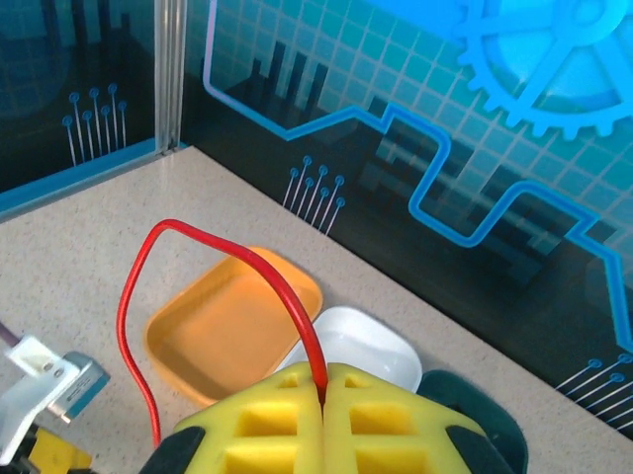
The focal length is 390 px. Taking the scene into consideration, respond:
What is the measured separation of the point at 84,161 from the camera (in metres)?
0.742

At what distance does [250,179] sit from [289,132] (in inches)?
6.13

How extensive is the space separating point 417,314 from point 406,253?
113 mm

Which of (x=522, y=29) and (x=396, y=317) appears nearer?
(x=522, y=29)

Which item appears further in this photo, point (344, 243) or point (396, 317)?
point (344, 243)

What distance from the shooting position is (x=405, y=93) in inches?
22.71

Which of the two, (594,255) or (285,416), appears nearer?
(285,416)

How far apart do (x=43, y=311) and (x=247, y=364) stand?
28.2cm

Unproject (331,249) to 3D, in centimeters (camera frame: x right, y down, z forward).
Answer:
(2.7, 1.6, 75.8)

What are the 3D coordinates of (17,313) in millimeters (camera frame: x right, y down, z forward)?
(-393, 95, 500)

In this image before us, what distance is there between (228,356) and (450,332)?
1.295 ft

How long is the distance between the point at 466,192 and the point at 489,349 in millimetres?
297

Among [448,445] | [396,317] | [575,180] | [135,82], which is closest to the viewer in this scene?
[448,445]

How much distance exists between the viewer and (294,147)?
28.62 inches

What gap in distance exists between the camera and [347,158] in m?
0.681

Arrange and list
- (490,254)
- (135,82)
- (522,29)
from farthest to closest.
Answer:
(135,82), (490,254), (522,29)

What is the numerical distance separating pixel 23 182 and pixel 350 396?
0.794 metres

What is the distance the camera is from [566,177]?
0.519m

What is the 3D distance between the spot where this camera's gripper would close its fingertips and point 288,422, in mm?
23

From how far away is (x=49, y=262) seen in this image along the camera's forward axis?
22.27 inches

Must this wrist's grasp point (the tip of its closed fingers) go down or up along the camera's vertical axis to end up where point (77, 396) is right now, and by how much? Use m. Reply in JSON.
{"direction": "down", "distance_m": 0.077}

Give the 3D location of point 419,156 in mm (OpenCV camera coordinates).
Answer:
(161, -134, 612)

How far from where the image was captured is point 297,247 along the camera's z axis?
0.735 m

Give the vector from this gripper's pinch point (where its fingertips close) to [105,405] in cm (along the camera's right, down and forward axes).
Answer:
(-25.4, 16.1, 36.3)

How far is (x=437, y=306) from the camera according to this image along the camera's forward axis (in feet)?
2.387

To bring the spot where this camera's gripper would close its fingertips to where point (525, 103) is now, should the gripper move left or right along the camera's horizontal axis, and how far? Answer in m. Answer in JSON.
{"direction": "right", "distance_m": 0.271}

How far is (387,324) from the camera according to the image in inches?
26.25
